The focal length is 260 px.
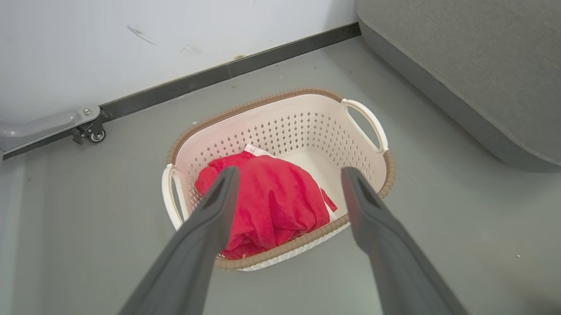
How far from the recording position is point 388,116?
1.864 ft

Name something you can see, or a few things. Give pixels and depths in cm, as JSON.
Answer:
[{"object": "large grey woven-fabric sofa seat", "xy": [486, 50], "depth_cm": 35.8}, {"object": "cream perforated plastic laundry basket", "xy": [301, 127], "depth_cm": 47.7}]

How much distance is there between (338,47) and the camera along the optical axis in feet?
2.355

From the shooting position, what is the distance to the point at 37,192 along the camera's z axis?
20.62 inches

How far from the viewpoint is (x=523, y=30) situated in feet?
0.998

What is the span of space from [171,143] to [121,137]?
0.120m

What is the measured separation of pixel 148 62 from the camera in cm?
55.4

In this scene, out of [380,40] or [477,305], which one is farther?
[380,40]

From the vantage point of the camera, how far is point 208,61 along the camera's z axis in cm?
61.2

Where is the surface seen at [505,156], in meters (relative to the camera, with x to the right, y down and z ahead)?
(0.407, 0.000, 0.438)

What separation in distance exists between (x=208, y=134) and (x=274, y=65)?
0.372 meters

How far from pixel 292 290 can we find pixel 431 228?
253 mm

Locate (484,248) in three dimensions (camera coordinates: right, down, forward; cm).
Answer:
(33.4, 15.0, 40.7)

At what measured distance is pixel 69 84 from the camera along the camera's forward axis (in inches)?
20.27

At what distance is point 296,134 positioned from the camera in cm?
48.8

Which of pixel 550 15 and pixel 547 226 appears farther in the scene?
pixel 547 226

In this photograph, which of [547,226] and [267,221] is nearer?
[267,221]

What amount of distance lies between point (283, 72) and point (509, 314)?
0.641 meters
